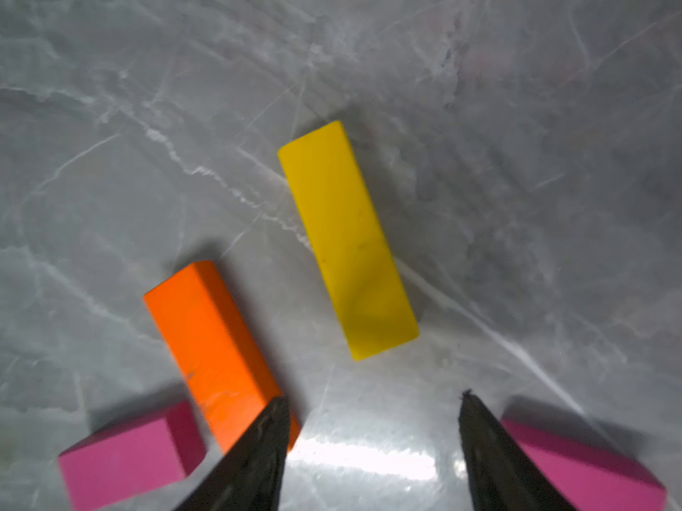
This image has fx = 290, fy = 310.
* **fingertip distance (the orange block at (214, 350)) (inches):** 3
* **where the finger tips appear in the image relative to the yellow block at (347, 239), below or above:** below
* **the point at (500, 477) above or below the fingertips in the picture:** below
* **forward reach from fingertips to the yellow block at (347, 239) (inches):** 2
